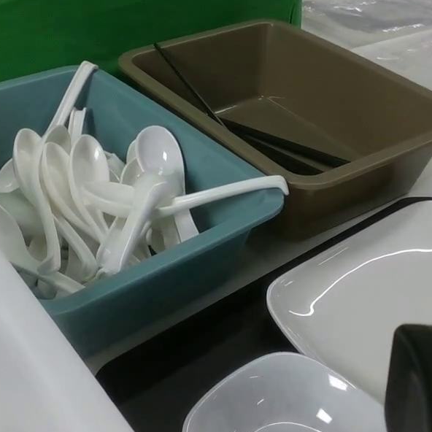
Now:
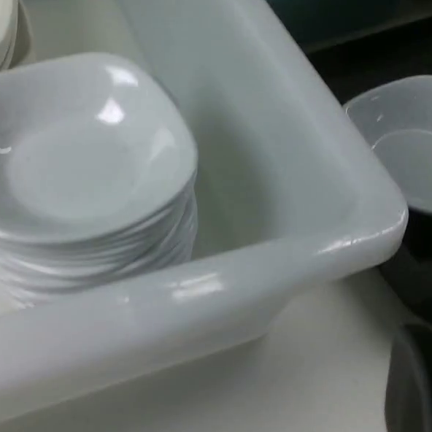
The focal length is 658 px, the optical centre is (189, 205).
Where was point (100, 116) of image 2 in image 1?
out of view
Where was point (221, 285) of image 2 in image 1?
out of view
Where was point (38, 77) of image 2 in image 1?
out of view
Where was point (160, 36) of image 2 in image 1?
out of view
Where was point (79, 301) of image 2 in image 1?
out of view
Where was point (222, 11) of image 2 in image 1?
[15, 366]
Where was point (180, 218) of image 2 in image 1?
out of view
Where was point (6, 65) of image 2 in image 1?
out of view
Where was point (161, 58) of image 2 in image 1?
out of view
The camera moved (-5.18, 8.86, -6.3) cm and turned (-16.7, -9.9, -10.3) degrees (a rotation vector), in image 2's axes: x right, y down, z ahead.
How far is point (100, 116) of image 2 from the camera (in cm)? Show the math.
Match in image 1: out of view, so can't triangulate
Depth ≈ 38.0 cm
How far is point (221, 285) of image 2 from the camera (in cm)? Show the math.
Match in image 1: out of view, so can't triangulate
Depth ≈ 26.9 cm
